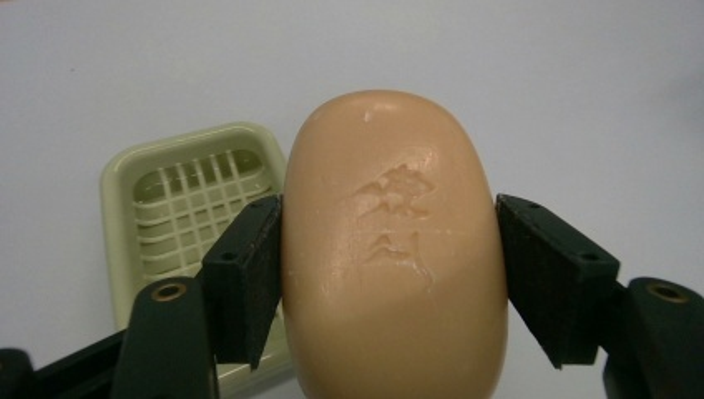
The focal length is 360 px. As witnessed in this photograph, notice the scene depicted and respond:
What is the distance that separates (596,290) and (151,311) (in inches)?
3.13

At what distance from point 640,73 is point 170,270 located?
0.40 meters

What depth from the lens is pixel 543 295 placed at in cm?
7.6

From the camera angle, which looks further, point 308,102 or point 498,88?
point 498,88

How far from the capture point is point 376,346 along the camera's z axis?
0.07 meters

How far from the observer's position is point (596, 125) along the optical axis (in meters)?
0.28

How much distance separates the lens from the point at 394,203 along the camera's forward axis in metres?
0.08

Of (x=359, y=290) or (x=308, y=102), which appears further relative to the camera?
(x=308, y=102)

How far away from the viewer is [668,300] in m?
0.06

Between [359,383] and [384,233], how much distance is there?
31mm

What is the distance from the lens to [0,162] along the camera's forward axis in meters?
0.21

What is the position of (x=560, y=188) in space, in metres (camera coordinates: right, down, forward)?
(0.139, -0.007, 0.239)

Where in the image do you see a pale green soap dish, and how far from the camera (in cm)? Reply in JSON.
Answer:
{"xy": [186, 206], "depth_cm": 19.0}

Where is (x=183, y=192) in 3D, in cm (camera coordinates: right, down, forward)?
(-9.1, -0.4, 19.4)

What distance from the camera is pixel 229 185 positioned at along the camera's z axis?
20.0 cm

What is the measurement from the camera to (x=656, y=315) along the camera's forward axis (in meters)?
0.06

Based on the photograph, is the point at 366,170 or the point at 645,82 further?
the point at 645,82

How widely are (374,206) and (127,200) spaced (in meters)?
0.15
